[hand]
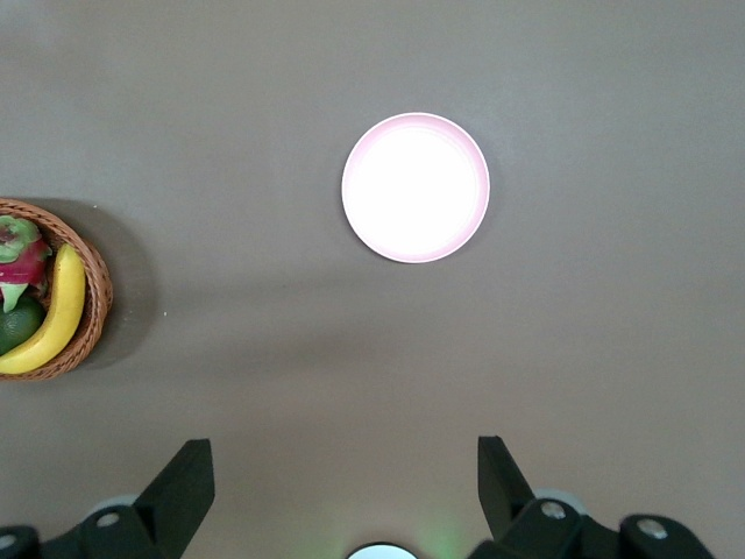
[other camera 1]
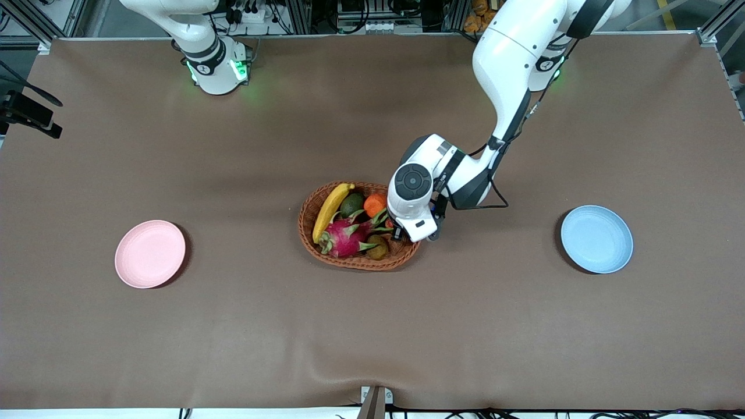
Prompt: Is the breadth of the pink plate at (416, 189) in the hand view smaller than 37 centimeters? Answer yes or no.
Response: yes

